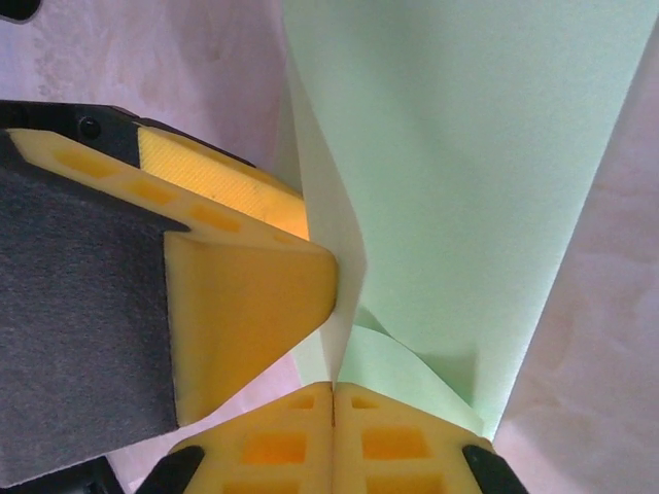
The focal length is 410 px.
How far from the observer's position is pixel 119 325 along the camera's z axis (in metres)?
0.062

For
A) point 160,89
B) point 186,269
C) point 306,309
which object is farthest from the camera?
point 160,89

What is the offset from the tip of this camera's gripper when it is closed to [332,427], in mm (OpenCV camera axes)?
(0, -5, -23)

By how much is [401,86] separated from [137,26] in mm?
181

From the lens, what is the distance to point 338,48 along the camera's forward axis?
114mm

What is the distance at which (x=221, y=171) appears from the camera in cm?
12.0

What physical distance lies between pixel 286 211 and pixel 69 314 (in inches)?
2.85

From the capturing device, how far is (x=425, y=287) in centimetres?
10.4

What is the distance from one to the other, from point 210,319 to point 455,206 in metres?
0.061

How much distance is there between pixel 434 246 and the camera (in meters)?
0.100

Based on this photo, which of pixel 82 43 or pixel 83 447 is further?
pixel 82 43

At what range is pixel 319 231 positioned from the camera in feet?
0.407

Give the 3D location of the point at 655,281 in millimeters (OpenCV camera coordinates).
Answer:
(56, 5, 69)

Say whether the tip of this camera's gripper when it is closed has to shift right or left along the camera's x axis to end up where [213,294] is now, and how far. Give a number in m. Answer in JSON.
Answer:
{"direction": "left", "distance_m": 0.019}

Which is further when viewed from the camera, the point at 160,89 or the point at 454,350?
the point at 160,89

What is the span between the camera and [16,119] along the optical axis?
9.8cm

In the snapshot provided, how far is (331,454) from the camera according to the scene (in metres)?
0.063

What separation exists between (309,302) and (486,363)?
4.5 centimetres

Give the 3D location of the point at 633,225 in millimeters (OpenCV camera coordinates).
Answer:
(54, -4, 71)

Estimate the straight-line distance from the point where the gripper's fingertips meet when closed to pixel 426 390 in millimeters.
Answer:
29

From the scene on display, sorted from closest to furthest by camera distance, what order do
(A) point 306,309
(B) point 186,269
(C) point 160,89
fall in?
(B) point 186,269 → (A) point 306,309 → (C) point 160,89

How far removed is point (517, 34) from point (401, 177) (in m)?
0.040

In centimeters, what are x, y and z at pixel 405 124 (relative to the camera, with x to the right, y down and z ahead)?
(1.9, -3.2, 10.2)

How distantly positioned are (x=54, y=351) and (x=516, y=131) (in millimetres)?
93

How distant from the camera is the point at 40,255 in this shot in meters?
0.057

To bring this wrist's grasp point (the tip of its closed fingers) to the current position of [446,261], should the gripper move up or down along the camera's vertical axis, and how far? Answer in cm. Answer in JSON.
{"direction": "up", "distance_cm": 3.3}

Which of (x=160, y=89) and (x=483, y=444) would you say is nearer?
(x=483, y=444)
